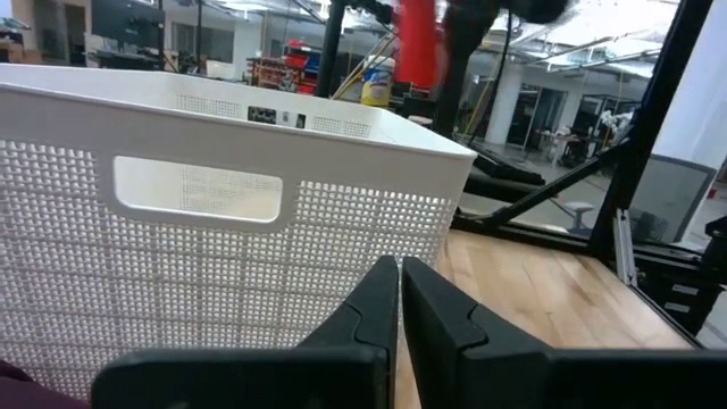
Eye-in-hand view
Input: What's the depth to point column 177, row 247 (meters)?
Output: 0.159 m
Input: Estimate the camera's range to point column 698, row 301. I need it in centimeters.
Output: 79.0 cm
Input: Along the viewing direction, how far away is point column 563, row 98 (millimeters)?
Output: 3654 mm
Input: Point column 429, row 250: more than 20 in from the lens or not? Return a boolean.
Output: false
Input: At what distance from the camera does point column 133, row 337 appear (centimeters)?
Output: 17.5 cm
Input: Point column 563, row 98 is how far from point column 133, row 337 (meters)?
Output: 4.219 m
